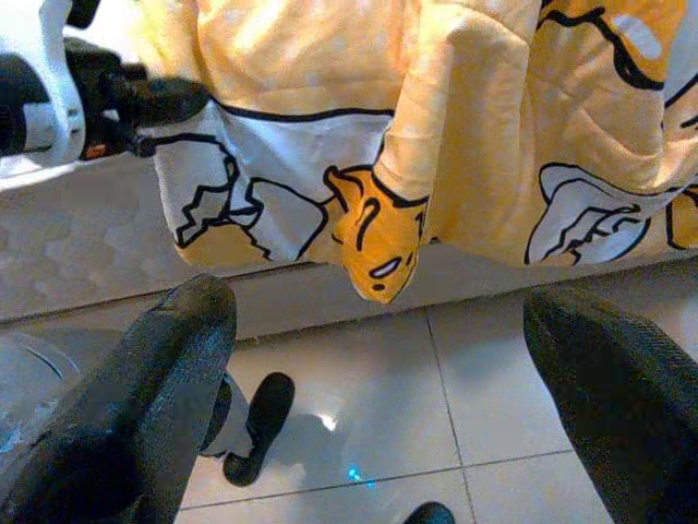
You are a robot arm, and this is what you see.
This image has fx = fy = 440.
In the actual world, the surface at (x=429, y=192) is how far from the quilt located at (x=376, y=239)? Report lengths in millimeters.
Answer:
57
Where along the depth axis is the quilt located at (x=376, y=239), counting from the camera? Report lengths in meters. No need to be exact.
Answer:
0.35
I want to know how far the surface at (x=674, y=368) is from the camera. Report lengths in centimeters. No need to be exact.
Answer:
7
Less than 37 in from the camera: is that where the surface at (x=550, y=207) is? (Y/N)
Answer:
Y.
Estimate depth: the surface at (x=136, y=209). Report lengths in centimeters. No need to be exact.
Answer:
40
